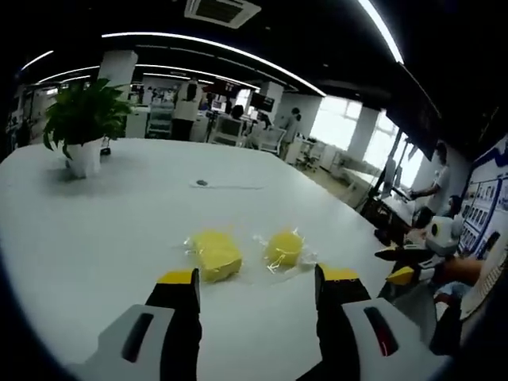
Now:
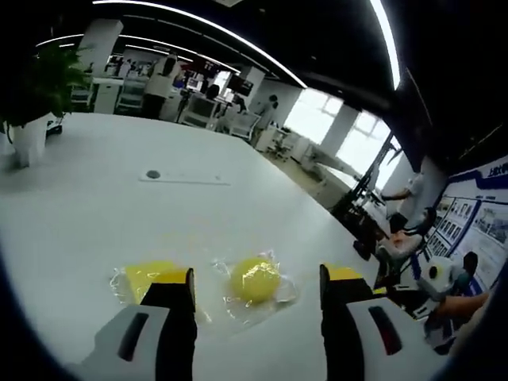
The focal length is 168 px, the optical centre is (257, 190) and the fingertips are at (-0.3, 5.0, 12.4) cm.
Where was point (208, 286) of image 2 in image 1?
[251, 253]
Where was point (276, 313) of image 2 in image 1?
[303, 273]
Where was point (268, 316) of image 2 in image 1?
[297, 274]
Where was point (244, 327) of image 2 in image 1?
[280, 280]
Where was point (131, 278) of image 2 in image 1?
[198, 241]
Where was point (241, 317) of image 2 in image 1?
[277, 273]
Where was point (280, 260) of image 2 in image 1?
[304, 236]
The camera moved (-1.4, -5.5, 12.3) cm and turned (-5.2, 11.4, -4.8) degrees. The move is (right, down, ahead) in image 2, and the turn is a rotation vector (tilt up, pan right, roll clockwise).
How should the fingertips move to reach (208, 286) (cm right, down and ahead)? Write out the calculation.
Same point in image 1: (251, 253)
Lens distortion: too large to triangulate
Depth: about 23.0 cm
Right of the camera: about -7.8 cm
Down from the camera: about 15.3 cm
Offset = (right, down, depth) - fingertips = (-7.8, 15.3, 23.0) - (-0.3, 5.0, 12.4) = (-7.5, 10.3, 10.6) cm
Would the fingertips close on that exact spot? no
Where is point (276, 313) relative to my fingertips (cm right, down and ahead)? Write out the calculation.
Same point in image 1: (303, 273)
Lens distortion: too large to triangulate
Depth: about 23.3 cm
Right of the camera: about 3.4 cm
Down from the camera: about 21.3 cm
Offset = (right, down, depth) - fingertips = (3.4, 21.3, 23.3) - (-0.3, 5.0, 12.4) = (3.7, 16.3, 10.9) cm
Would the fingertips close on that exact spot? no
